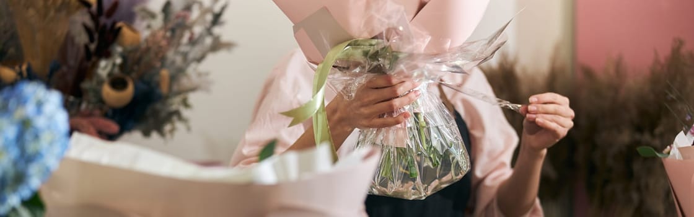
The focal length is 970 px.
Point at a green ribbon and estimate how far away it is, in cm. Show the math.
Pixel: (320, 89)
Endpoints: (316, 144), (354, 39)
Size in pixels = sqrt((354 - 316)^2 + (144 - 39)^2) = 112 px
Real size: about 23.0 cm
Depth = focal length * real size / size in pixels = 970 * 23.0 / 112 = 199.2 cm
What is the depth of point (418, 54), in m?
2.050
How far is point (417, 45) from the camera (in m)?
2.067
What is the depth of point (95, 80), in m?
2.638
